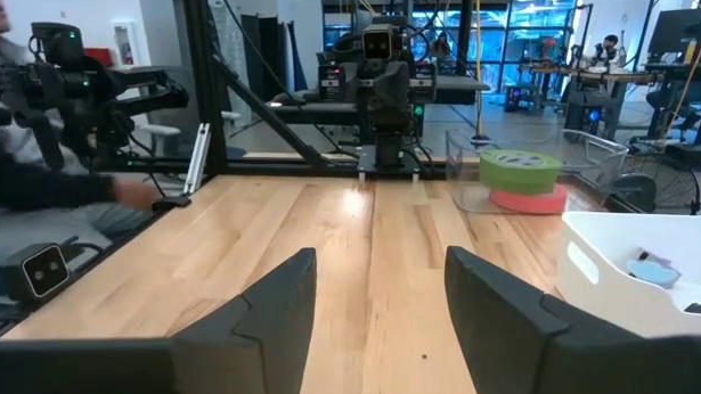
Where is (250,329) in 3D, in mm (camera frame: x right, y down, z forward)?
(-16, 22, 60)

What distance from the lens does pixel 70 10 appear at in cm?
395.3

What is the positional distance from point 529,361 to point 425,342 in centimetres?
28.4

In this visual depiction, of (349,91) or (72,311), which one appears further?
(349,91)

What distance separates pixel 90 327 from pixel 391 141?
56.1cm

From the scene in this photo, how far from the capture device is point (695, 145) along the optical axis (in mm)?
3775

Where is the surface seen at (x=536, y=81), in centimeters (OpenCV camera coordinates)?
(241.9, -150.7, 479.7)

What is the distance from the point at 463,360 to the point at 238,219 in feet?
1.282

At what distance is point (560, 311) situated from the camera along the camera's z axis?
0.067 meters

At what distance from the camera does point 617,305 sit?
29.8 centimetres

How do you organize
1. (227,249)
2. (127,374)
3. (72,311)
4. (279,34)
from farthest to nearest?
(279,34) → (227,249) → (72,311) → (127,374)

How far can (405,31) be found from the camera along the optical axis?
594 mm

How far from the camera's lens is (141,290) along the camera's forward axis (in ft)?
1.310

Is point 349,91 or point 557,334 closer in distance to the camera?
point 557,334

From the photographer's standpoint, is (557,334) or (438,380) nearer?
(557,334)

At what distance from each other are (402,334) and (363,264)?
125 mm

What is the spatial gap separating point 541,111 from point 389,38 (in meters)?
5.057

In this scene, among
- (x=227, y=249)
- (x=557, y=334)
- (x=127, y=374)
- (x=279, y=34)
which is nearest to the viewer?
(x=127, y=374)

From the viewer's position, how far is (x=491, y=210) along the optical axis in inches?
23.88

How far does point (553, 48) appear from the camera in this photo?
15.284 feet

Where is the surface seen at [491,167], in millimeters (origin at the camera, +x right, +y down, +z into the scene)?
(235, -48, 614)

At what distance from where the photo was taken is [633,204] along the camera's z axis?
624 millimetres

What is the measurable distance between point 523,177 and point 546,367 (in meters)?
0.579
